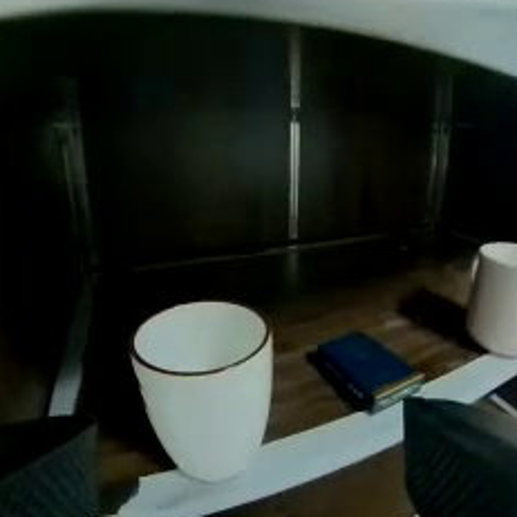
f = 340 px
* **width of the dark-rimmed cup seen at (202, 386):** 0.07m
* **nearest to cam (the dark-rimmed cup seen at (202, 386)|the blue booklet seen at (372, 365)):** The dark-rimmed cup
